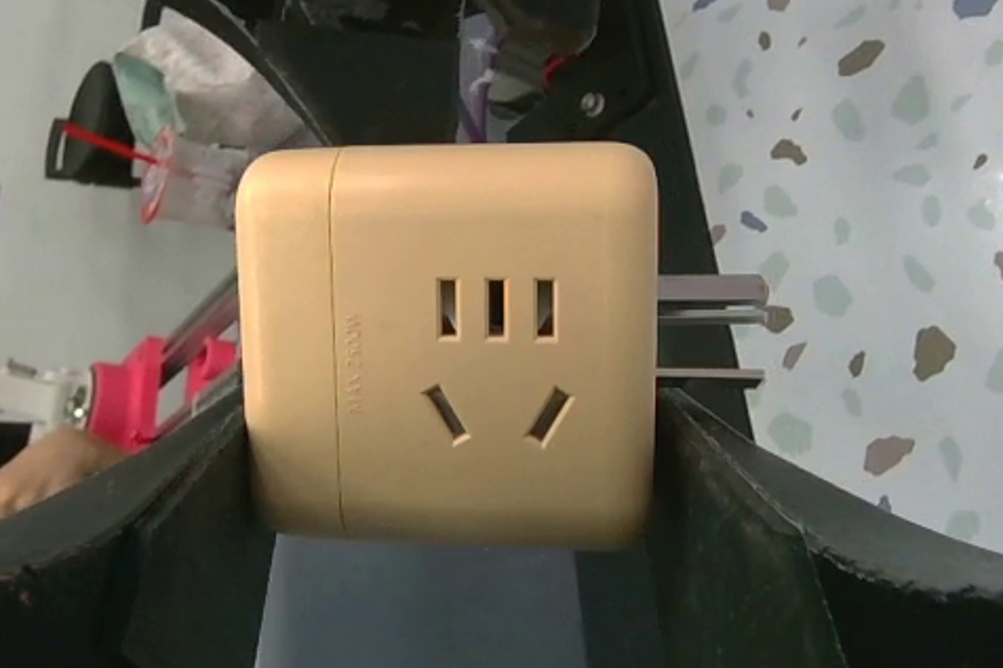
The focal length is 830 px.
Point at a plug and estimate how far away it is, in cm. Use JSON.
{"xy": [449, 298], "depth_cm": 10.9}
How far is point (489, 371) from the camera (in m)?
0.11
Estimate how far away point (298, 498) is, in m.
0.12
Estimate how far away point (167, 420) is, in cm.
94.7
